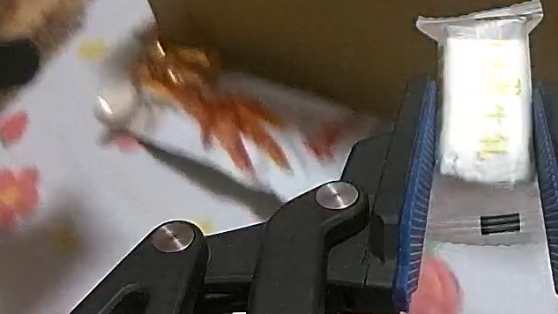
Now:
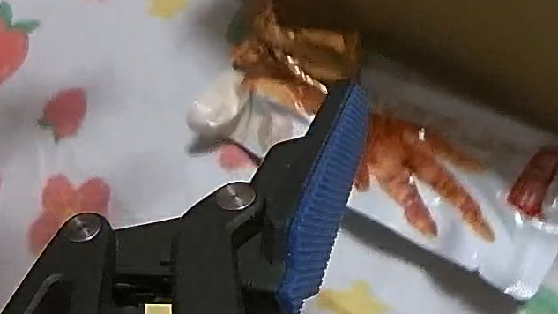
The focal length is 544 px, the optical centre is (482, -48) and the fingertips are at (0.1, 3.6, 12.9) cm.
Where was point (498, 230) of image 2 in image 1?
[295, 165]
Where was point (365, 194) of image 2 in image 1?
[207, 147]
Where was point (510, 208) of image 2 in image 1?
[305, 150]
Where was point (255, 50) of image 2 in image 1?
[147, 68]
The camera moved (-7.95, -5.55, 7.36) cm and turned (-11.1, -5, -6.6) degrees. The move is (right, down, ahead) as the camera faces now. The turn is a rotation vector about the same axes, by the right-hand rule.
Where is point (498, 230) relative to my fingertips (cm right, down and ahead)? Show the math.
In image 1: (295, 165)
Lens distortion: large, but it has little effect on this depth
Corrected for the turn = (295, 165) rotated by (11.1, 5, 6.6) degrees = (339, 29)
Shift in y = 29 - 230 = -201 px
Pixels from centre = 29 - (-48) = 77 px
Depth = (focal length * move down - pixels from centre * move ahead) / shift = (544 * (-5.55) - 77 * 7.36) / (-201) = (-3019.2 - 566.72) / (-201) = -3585.92 / (-201) = 17.8 cm
Right of the camera ≈ 0.6 cm
Down from the camera ≈ 10.0 cm
From the fingertips = (right, down, depth) - fingertips = (0.6, 10.0, 17.8) - (0.1, 3.6, 12.9) = (0.5, 6.4, 4.9) cm
Between the fingers? no
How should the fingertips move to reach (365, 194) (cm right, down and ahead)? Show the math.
In image 1: (207, 147)
Lens distortion: large, but it has little effect on this depth
Corrected for the turn = (207, 147) rotated by (11.1, 5, 6.6) degrees = (261, 2)
Shift in y = 2 - 194 = -192 px
Pixels from centre = 2 - (-48) = 50 px
Depth = (focal length * move down - pixels from centre * move ahead) / shift = (544 * (-5.55) - 50 * 7.36) / (-192) = (-3019.2 - 368) / (-192) = -3387.2 / (-192) = 17.6 cm
Right of the camera ≈ -4.2 cm
Down from the camera ≈ 8.6 cm
From the fingertips = (right, down, depth) - fingertips = (-4.2, 8.6, 17.6) - (0.1, 3.6, 12.9) = (-4.3, 5.0, 4.7) cm
Between the fingers? no
